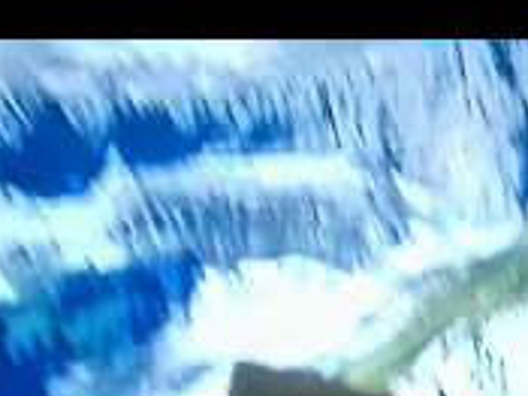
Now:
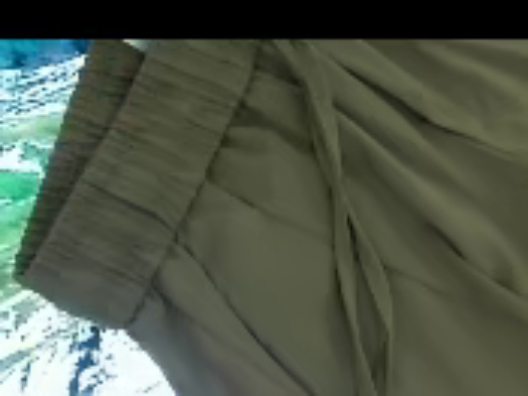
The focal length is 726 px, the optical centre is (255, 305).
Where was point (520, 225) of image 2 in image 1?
out of view
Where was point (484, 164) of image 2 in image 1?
out of view
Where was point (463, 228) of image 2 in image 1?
out of view
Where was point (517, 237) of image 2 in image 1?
out of view
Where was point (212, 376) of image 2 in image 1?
out of view
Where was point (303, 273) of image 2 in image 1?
out of view
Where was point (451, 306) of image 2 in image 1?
out of view
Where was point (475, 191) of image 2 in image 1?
out of view
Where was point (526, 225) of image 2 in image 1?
out of view
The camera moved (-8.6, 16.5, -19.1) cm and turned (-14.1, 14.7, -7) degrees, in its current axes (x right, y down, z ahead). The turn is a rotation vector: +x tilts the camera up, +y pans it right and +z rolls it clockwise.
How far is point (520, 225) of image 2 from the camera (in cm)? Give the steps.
In image 1: out of view, so can't triangulate
Depth by eye ≈ 41.4 cm
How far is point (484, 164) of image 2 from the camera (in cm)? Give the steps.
In image 1: out of view, so can't triangulate
Depth by eye ≈ 41.3 cm
